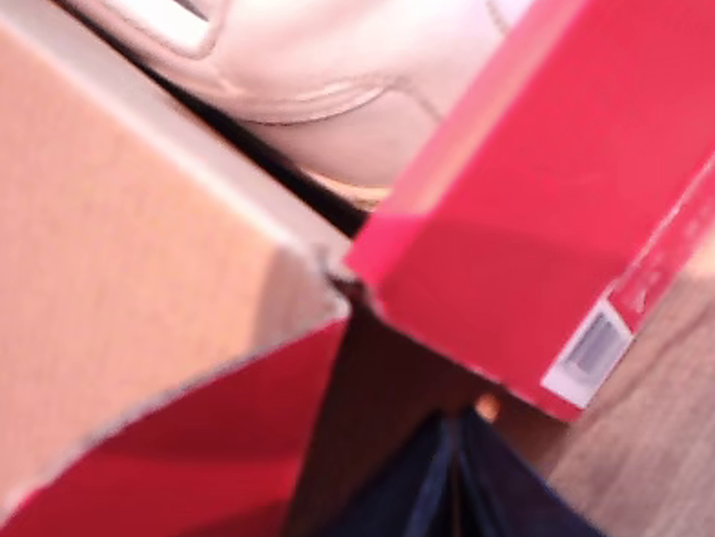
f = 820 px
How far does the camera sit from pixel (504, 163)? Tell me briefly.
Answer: Approximately 8.7 cm.
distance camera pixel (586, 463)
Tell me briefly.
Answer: The camera is 18.1 cm from pixel (586, 463).
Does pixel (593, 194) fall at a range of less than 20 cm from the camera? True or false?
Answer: true
